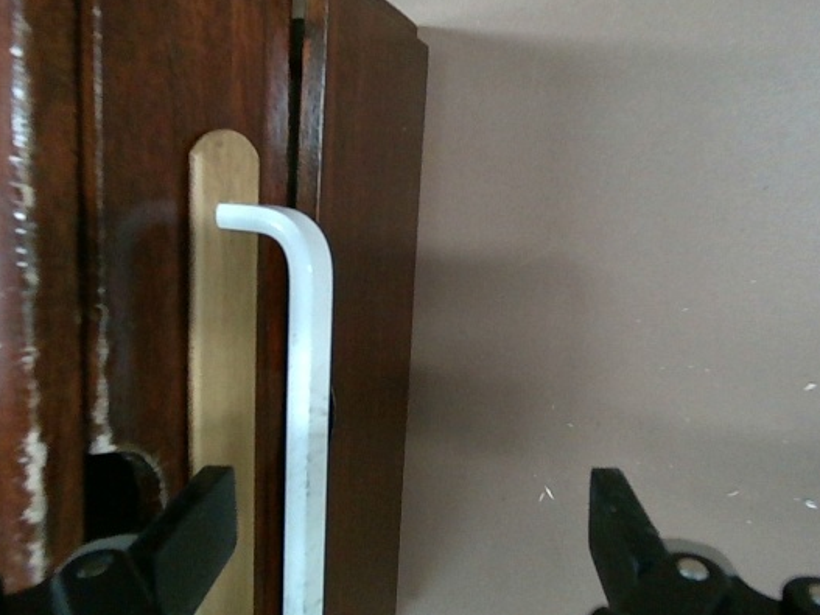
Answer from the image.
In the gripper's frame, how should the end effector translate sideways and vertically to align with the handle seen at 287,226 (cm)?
The in-plane displacement from the gripper axis to the handle seen at 287,226 amounts to 3.4 cm to the left and 7.4 cm up.
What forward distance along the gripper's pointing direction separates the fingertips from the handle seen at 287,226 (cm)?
Along the gripper's pointing direction, the handle seen at 287,226 lies ahead of the fingertips by 0.5 cm.
